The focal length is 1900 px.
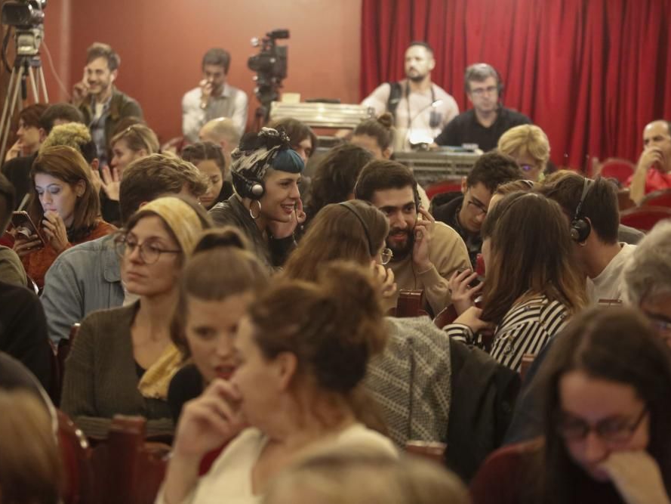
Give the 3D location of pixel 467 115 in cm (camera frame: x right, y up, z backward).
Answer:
(89, 92, -1286)

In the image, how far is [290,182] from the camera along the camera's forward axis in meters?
6.29

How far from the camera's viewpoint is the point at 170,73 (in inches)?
692

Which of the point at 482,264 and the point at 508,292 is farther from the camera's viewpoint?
the point at 482,264

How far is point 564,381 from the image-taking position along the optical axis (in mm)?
2558

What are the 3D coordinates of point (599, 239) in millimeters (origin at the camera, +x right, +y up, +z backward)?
(740, 34, -5336)

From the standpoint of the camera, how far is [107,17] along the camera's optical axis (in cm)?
1733

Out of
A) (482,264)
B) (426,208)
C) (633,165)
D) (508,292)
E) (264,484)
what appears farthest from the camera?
(633,165)

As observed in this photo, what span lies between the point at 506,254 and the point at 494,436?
2.89 feet

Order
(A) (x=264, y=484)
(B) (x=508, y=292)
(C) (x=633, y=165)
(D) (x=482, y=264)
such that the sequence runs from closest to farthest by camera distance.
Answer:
(A) (x=264, y=484) → (B) (x=508, y=292) → (D) (x=482, y=264) → (C) (x=633, y=165)

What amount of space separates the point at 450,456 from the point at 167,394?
22.8 inches

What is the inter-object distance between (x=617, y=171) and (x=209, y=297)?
38.9 ft

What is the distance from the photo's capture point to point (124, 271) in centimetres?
418

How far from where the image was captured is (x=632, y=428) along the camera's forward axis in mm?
2499

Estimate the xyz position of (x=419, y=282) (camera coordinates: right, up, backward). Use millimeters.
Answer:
(269, -99, -6120)

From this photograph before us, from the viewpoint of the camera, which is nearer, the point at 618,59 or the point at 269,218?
the point at 269,218

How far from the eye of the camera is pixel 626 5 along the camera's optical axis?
54.6ft

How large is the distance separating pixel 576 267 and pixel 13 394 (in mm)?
2483

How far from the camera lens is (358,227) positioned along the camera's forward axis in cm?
444

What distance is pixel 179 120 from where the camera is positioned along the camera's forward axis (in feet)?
58.3

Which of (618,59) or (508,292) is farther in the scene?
(618,59)

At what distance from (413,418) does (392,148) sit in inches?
269

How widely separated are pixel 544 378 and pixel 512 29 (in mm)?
14589
